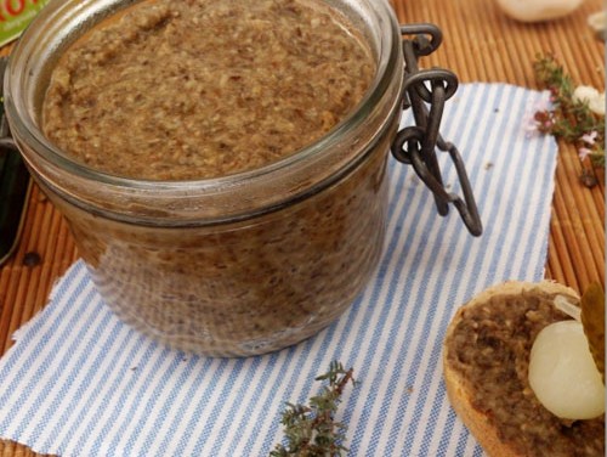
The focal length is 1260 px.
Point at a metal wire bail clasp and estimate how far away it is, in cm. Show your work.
Pixel: (429, 124)
Endpoints: (409, 24), (472, 233)
Apparent size = sqrt((472 - 409)**2 + (233 - 24)**2) = 218 px
True size ~ 5.4 cm
Depth = focal length * true size / apparent size = 1260 * 5.4 / 218 = 31.2 cm
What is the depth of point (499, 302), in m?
0.318
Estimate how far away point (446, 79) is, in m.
0.299
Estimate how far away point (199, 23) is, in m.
0.320
